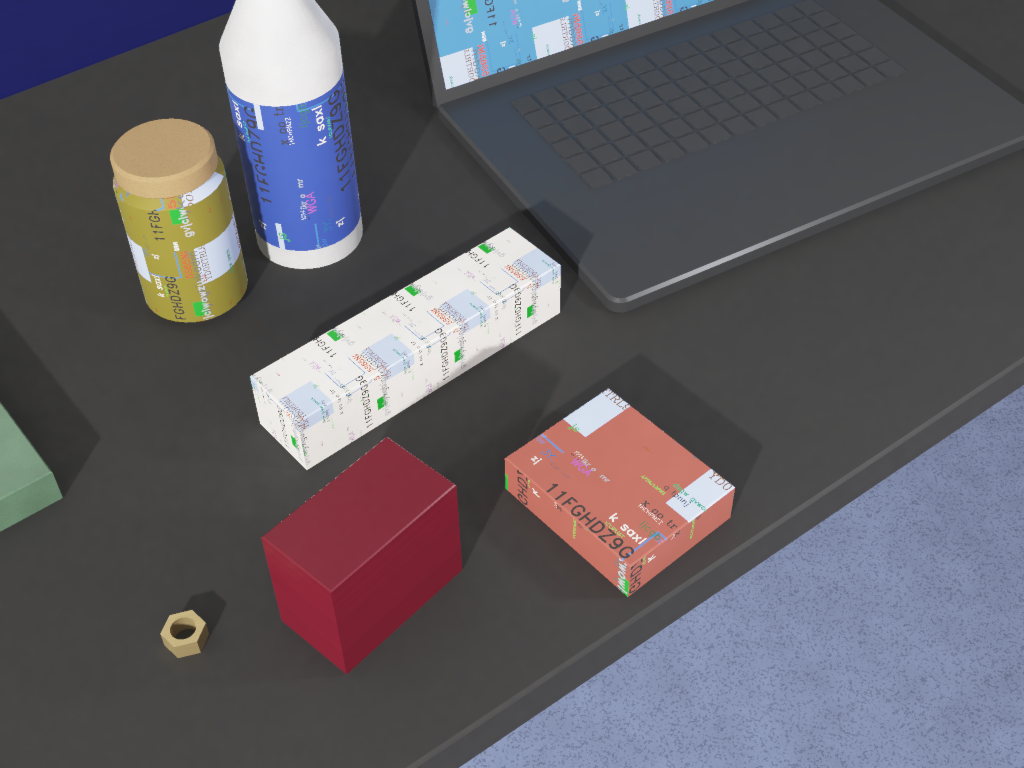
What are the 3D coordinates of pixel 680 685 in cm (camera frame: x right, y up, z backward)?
(20.5, -36.7, -168.6)

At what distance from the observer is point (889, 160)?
921 mm

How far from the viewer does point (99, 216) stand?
0.913 metres

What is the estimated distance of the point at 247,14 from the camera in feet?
2.498

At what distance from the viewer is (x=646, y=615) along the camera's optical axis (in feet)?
2.286

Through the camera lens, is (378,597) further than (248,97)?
No

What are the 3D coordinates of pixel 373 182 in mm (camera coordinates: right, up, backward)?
(-93, 136, -932)

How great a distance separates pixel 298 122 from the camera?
794 millimetres

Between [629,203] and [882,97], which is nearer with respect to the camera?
[629,203]

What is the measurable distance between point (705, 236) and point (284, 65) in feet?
0.923

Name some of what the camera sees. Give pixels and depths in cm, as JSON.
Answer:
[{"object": "jar", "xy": [179, 219], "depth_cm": 77.7}]

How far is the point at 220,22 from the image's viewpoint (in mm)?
1070

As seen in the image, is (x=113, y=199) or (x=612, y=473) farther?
(x=113, y=199)

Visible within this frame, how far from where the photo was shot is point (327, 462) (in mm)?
765

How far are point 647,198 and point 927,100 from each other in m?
0.227

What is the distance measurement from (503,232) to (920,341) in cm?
25.6

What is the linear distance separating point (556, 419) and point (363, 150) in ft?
0.923

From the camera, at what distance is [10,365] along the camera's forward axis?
0.820 metres
